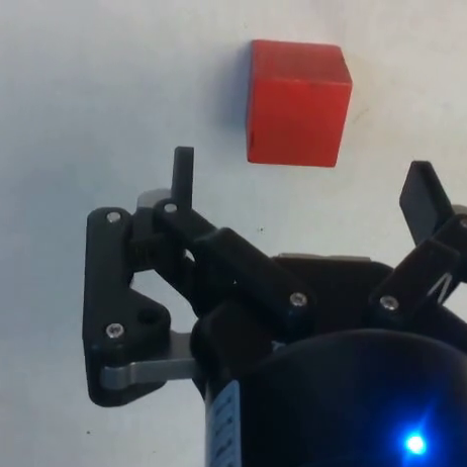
Is the breadth of the red cube smaller than 10 centimeters?
1: No
2: Yes
=> 2: Yes
